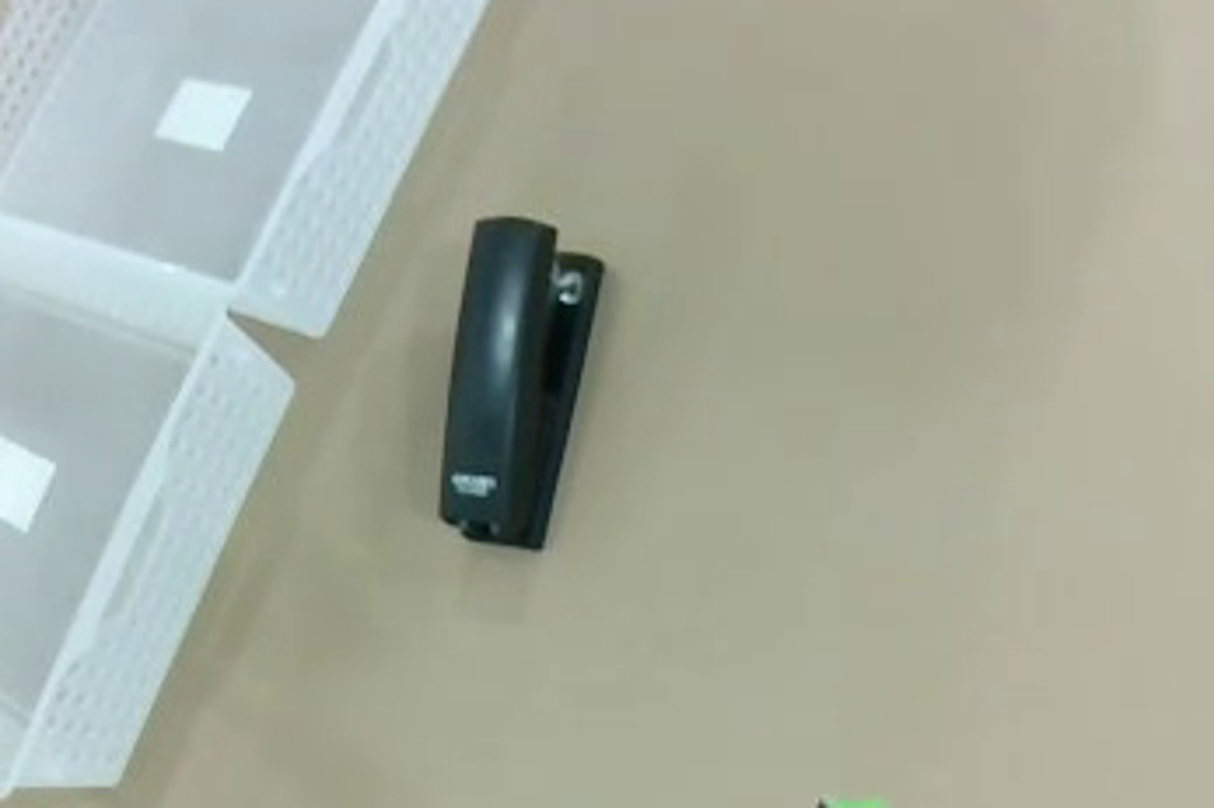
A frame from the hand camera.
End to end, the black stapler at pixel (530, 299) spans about 11.6 centimetres.
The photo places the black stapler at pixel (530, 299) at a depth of 44.8 centimetres.
